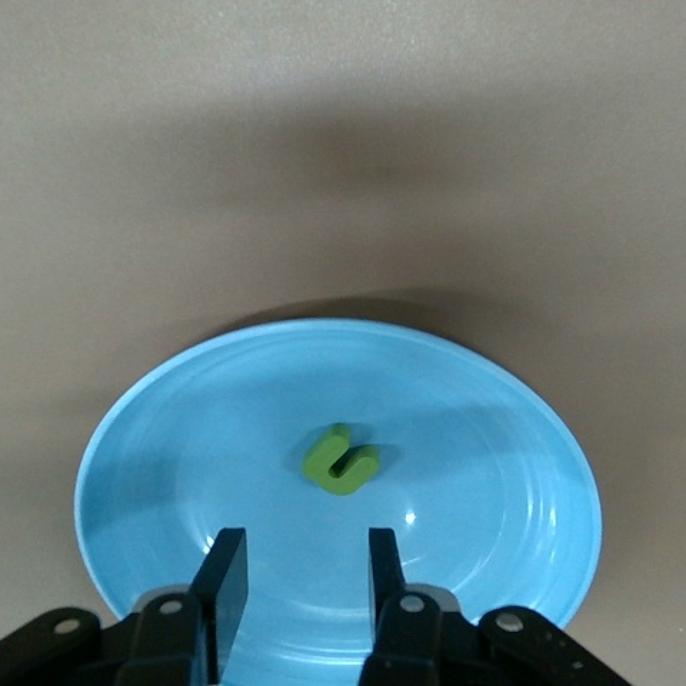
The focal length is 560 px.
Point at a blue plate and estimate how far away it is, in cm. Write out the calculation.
Position in the image: (483, 486)
Opposite edges: (88, 565), (567, 431)
Apparent size = √((567 − 88)² + (565 − 431)²) = 497 px
Real size ≈ 18.6 cm
Distance from the camera = focal length × real size ÷ apparent size = 560 × 18.6 ÷ 497 = 21.0 cm
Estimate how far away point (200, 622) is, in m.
0.115
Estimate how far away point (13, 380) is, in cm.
21.1
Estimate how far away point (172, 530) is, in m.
0.230
